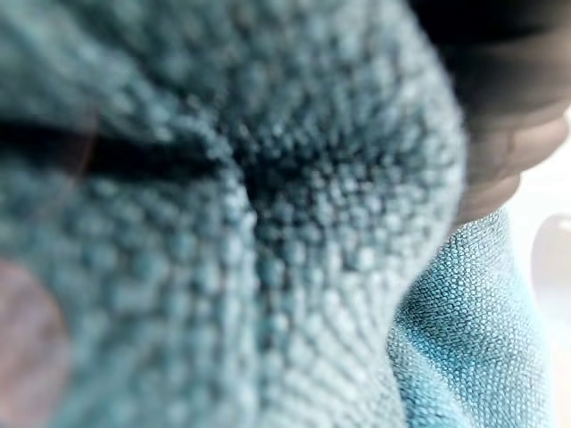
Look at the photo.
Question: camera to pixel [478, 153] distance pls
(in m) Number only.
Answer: 0.079

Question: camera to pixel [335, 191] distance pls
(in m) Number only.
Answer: 0.070

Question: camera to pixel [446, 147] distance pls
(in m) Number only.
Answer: 0.068

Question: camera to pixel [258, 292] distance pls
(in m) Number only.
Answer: 0.061

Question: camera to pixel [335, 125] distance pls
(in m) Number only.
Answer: 0.065

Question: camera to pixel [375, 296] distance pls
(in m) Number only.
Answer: 0.071

